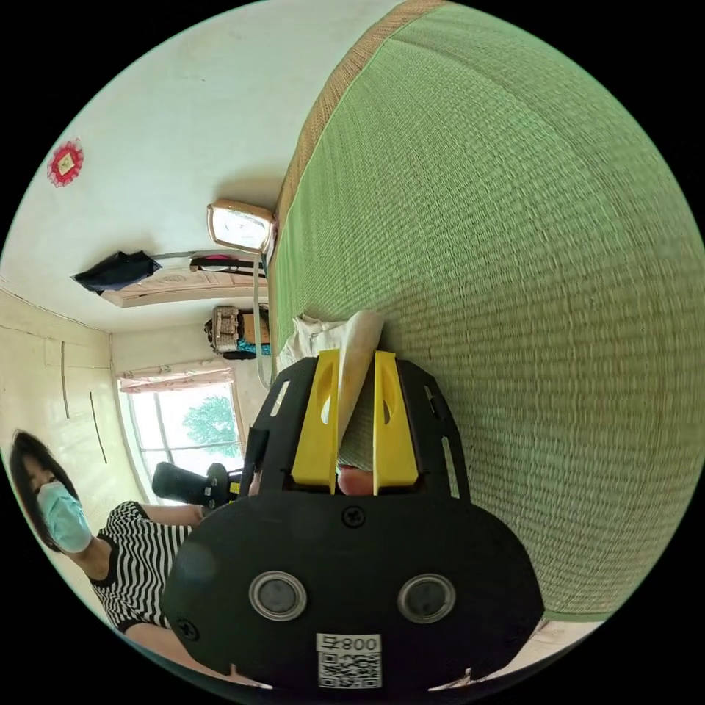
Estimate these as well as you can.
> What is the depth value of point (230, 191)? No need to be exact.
about 0.59 m
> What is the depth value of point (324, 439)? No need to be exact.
about 0.07 m
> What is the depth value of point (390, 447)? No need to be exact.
about 0.07 m
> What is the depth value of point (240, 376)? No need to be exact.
about 2.71 m
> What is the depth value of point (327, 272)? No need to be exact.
about 0.31 m
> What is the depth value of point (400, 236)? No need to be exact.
about 0.16 m
